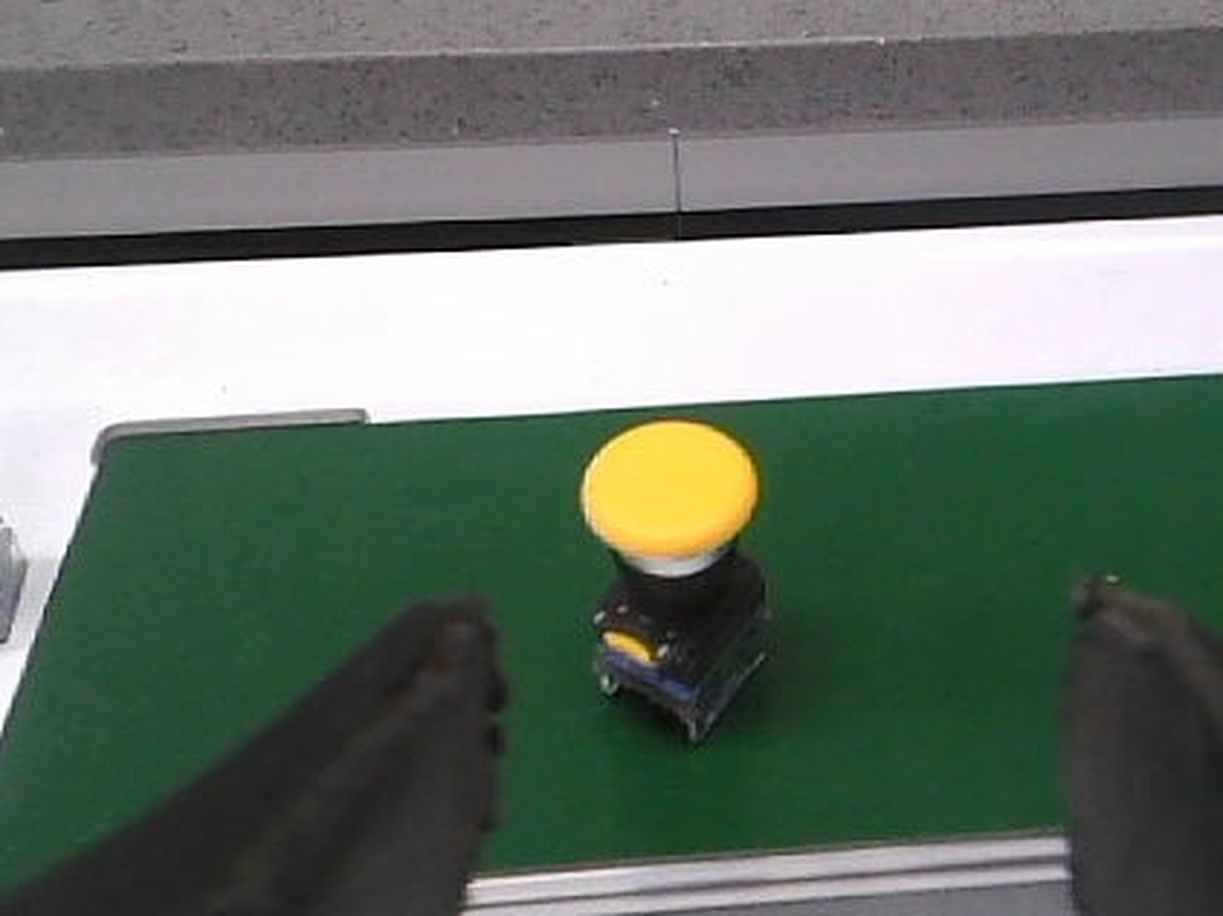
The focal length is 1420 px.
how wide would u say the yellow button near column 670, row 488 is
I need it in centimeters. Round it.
4 cm.
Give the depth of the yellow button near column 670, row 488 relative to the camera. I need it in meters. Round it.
0.31 m.
